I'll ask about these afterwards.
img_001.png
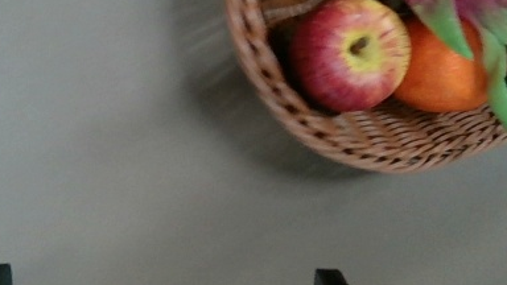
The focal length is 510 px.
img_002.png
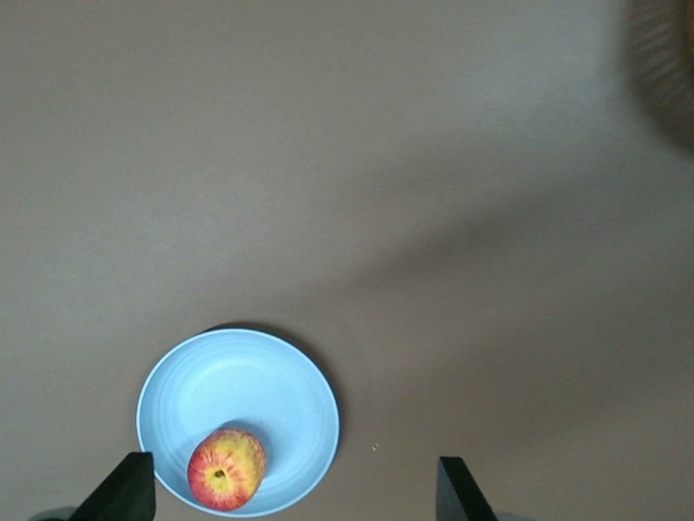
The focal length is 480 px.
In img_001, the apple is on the right.
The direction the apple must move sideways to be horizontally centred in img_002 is right.
